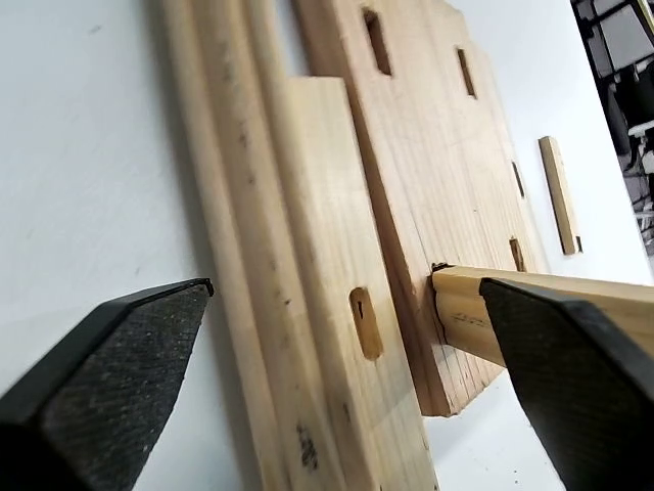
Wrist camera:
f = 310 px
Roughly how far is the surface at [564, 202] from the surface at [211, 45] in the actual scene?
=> 35.5 centimetres
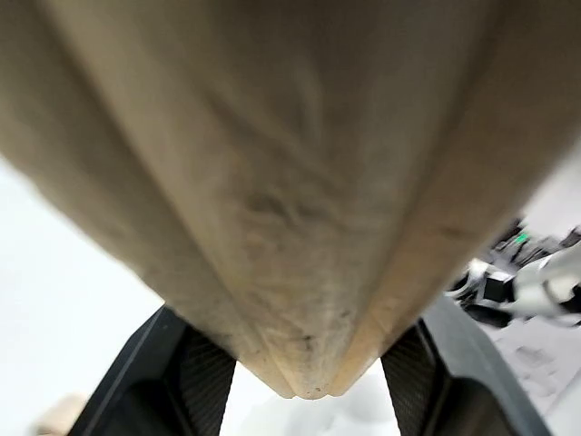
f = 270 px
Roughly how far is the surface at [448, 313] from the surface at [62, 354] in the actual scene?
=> 36.4 centimetres
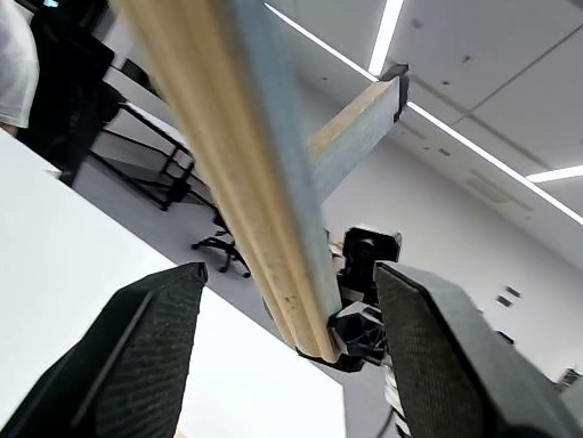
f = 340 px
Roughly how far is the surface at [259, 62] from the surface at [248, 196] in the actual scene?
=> 3.9 centimetres
